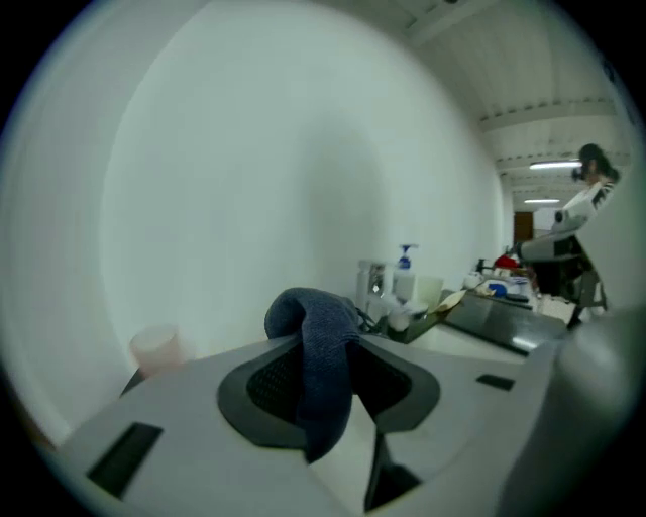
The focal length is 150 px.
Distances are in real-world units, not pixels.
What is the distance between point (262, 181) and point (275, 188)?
0.087 feet

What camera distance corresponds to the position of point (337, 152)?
319mm

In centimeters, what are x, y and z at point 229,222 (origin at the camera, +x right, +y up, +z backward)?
(-16.9, 6.4, -23.8)

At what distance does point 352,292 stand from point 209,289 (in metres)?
0.318

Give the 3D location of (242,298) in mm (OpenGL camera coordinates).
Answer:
(-156, -74, -260)

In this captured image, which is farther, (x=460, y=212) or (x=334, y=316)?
(x=460, y=212)

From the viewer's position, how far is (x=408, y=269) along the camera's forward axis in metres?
0.340

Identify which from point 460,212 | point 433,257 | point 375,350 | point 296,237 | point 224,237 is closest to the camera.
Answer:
point 375,350

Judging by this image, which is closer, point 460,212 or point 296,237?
point 296,237

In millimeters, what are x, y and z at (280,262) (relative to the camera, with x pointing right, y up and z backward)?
(-89, -6, -288)

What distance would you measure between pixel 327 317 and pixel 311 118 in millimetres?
409

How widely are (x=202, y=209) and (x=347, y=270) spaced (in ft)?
1.078

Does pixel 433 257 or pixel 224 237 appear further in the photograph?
pixel 433 257

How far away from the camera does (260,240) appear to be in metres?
0.267

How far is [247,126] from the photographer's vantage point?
22.4 cm

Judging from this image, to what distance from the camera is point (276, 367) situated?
0.214ft

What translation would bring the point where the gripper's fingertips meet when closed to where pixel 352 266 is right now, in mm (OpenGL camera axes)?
(59, 35, -264)

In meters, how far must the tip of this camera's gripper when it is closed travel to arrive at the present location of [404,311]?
0.159

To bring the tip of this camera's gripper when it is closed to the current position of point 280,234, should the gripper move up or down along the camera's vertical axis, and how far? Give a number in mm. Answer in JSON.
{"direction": "up", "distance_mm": 100}

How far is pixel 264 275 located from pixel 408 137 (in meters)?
0.654

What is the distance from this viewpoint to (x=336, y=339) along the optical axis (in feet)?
0.269

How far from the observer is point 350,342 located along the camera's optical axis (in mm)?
84

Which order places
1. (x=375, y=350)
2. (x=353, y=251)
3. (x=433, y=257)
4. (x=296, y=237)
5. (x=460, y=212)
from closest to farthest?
(x=375, y=350) < (x=296, y=237) < (x=353, y=251) < (x=433, y=257) < (x=460, y=212)

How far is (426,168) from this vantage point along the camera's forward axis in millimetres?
492

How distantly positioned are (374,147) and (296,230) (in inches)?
13.26

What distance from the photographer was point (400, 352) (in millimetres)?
72

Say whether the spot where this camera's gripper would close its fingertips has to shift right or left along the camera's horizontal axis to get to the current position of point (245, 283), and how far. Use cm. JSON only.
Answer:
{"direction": "left", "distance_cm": 15.6}
